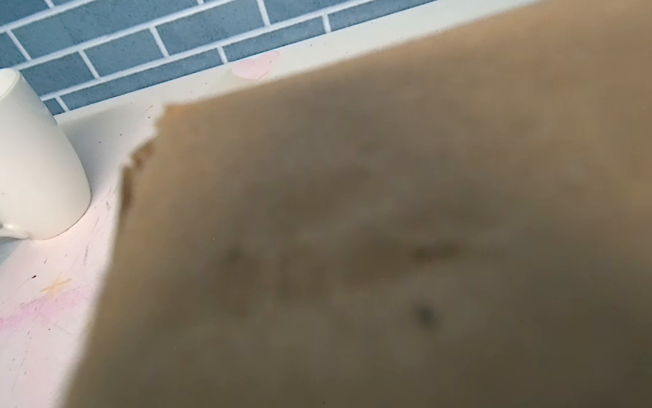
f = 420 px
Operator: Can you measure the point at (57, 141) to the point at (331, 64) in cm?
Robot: 23 cm
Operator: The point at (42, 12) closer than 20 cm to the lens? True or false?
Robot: false
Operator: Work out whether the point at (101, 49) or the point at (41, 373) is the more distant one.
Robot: the point at (101, 49)
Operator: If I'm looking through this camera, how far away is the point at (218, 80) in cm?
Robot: 42 cm
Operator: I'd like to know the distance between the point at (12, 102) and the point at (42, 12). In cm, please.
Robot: 24 cm
